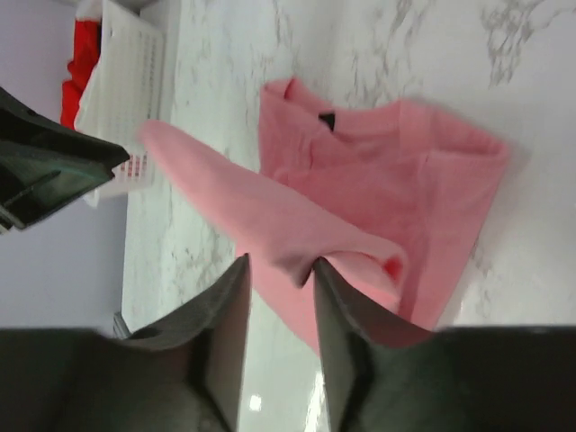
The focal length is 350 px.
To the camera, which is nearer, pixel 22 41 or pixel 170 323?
pixel 170 323

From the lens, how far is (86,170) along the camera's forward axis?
25.4cm

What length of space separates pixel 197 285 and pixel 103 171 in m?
0.304

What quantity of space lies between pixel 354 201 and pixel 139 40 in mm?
494

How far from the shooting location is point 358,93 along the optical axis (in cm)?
28.2

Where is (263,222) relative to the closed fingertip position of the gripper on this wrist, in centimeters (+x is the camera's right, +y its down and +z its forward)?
(-0.9, -1.8, 1.4)

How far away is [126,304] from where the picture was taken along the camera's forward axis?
0.850m

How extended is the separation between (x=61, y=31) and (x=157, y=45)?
0.851 feet

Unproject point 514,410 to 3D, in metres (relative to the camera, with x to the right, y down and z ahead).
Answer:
(0.019, 0.016, 0.029)

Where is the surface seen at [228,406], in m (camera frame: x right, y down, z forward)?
(-0.013, 0.043, 0.080)

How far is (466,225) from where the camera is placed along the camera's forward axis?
21.9 centimetres

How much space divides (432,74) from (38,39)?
0.765m

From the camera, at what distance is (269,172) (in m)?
0.349

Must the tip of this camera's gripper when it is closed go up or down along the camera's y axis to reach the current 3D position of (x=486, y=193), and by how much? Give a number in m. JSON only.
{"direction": "up", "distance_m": 0.035}

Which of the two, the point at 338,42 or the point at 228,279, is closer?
the point at 228,279

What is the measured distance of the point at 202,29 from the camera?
1.620 feet

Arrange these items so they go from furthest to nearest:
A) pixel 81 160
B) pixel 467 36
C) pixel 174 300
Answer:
pixel 174 300 > pixel 81 160 > pixel 467 36

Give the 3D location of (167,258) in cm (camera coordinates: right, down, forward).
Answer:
(-20.9, 7.4, 61.9)

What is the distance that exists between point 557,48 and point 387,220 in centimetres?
13.5

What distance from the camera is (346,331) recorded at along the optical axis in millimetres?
75

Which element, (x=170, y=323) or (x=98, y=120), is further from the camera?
(x=98, y=120)

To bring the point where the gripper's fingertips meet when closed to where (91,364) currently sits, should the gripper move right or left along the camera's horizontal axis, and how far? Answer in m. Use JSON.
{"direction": "left", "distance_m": 0.016}

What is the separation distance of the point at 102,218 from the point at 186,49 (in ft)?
1.599

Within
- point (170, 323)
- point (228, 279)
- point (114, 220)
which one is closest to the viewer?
point (170, 323)

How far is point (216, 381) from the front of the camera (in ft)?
0.219

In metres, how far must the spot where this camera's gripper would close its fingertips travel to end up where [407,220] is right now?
0.132

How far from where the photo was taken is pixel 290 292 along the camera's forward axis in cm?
32.4
